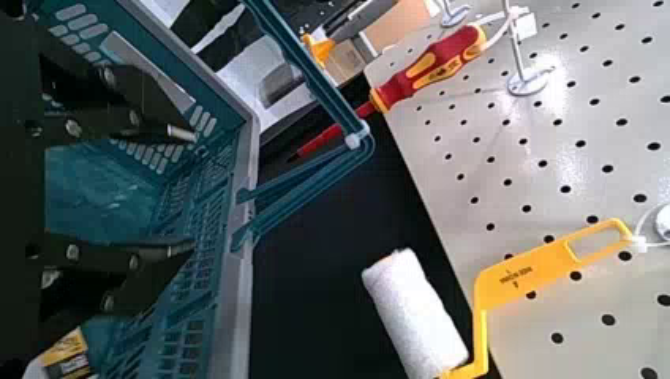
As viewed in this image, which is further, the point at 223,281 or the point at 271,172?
the point at 271,172

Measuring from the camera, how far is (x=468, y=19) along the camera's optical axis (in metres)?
0.418

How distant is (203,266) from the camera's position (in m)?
0.257

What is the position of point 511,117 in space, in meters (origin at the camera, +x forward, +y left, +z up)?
(0.305, -0.157, 0.067)

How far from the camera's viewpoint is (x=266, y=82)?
1.541 feet

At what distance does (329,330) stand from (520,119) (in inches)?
10.10

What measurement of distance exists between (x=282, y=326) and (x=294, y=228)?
119 mm

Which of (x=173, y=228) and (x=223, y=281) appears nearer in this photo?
(x=223, y=281)

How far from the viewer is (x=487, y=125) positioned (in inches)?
12.46

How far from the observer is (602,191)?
0.231 m

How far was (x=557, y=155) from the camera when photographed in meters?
0.263

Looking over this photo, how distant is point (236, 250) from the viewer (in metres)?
0.239

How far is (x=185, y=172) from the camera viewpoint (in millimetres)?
384

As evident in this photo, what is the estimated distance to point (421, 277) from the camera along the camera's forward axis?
229mm

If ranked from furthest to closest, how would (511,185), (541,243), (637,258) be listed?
(511,185), (541,243), (637,258)

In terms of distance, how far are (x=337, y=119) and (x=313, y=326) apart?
0.216m

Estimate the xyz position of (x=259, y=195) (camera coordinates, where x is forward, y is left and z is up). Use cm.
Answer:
(26.6, 6.0, -0.3)

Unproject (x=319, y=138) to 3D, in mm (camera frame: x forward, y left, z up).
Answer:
(321, 15, 50)

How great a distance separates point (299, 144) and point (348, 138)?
335mm

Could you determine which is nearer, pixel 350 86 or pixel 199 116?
pixel 199 116

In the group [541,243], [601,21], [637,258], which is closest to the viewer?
[637,258]

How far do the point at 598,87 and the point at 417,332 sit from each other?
242 mm

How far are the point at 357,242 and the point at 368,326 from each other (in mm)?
87
